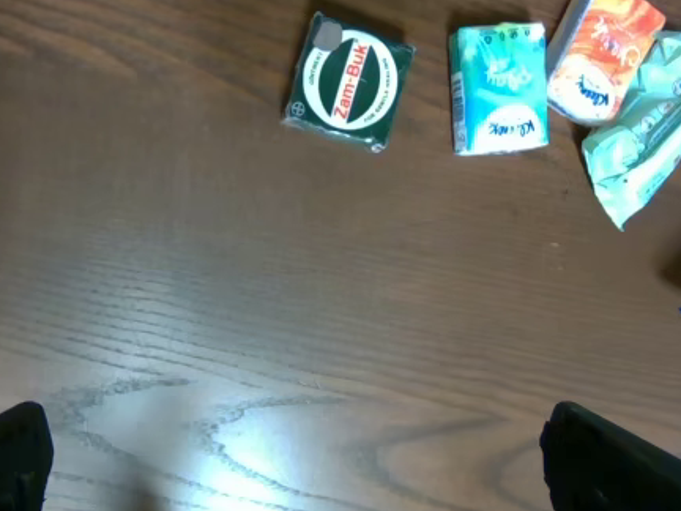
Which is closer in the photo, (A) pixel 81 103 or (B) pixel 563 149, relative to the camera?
(A) pixel 81 103

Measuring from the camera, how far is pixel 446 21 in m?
0.327

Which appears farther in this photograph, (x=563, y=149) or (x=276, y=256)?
(x=563, y=149)

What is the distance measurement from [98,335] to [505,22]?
0.326m

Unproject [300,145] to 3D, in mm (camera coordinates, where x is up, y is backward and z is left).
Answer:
(68, -319, 26)

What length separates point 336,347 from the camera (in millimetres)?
343

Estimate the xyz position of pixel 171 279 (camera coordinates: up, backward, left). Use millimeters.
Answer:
(-15, -313, 106)

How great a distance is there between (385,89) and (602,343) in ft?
0.796

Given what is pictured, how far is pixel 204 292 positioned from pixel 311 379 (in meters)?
0.092

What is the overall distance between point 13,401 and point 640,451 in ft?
1.121

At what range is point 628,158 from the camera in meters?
0.328

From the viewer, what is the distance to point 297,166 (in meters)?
0.320

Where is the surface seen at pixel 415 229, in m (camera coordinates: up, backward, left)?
(0.017, -0.342, -0.048)

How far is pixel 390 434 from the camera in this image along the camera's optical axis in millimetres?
361

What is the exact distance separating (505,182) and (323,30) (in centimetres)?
15.5

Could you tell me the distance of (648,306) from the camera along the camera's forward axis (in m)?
0.389

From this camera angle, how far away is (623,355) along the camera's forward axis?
39.0 centimetres

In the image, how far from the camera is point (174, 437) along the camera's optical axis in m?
0.328

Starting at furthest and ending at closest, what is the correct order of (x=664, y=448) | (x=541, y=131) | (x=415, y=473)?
(x=664, y=448), (x=415, y=473), (x=541, y=131)

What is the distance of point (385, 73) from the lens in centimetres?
29.8

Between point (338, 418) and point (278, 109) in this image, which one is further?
point (338, 418)

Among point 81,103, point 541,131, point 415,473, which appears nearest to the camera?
point 81,103
